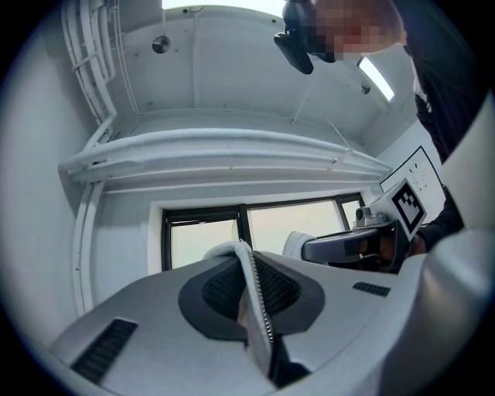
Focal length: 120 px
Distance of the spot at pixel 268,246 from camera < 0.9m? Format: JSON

{"answer": false}

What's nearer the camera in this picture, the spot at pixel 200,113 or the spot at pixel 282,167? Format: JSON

{"answer": "spot at pixel 282,167"}

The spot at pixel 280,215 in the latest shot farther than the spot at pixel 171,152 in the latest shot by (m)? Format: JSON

{"answer_m": 0.69}

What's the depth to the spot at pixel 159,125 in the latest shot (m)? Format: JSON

{"answer_m": 1.22}

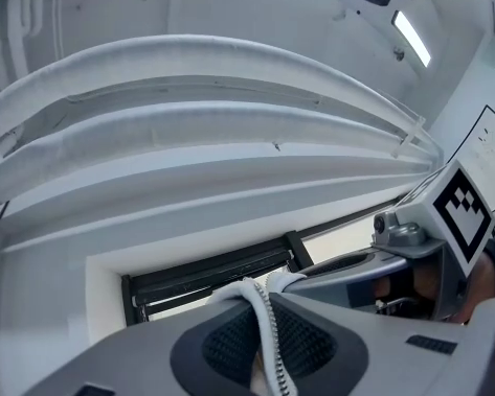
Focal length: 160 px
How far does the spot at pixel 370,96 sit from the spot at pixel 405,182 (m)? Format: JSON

{"answer_m": 1.23}

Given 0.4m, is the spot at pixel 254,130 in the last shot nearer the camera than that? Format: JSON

{"answer": false}

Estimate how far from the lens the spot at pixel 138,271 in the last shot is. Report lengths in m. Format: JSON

{"answer_m": 0.63}

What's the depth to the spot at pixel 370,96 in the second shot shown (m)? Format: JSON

{"answer_m": 0.55}

